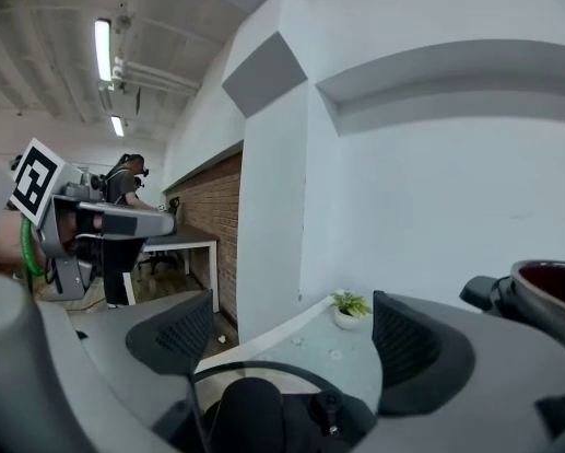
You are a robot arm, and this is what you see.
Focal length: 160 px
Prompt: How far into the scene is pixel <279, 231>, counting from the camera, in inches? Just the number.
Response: 21.7

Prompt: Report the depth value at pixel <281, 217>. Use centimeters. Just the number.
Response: 54.2

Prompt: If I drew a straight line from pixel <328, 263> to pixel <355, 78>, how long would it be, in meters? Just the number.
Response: 0.640

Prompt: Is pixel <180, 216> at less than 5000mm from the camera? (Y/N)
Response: Y.

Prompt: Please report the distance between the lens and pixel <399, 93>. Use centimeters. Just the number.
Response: 37.7

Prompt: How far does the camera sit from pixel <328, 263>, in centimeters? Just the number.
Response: 57.9

